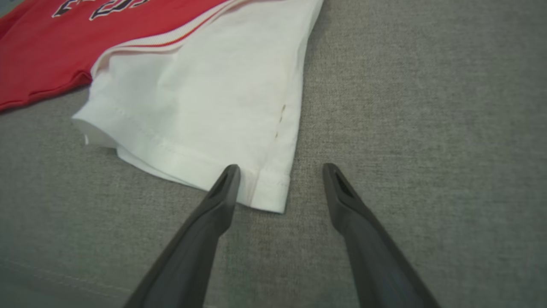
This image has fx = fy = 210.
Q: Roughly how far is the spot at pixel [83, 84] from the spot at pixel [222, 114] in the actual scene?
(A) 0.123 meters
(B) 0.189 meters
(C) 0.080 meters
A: (A)
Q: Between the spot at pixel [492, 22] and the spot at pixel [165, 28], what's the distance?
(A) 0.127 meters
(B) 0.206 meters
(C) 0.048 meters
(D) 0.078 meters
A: (B)
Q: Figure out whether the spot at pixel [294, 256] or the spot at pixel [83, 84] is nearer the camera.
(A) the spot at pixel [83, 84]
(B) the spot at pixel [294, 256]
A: (B)
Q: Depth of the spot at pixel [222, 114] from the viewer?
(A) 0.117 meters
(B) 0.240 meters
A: (A)
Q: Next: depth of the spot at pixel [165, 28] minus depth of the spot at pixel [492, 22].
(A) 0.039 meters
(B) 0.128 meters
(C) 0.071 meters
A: (A)
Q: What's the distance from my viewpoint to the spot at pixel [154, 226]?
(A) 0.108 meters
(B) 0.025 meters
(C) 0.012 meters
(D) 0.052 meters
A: (A)
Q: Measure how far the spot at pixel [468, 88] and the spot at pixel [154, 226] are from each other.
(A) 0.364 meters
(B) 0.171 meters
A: (B)
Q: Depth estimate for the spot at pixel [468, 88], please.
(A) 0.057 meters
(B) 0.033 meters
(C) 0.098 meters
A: (C)
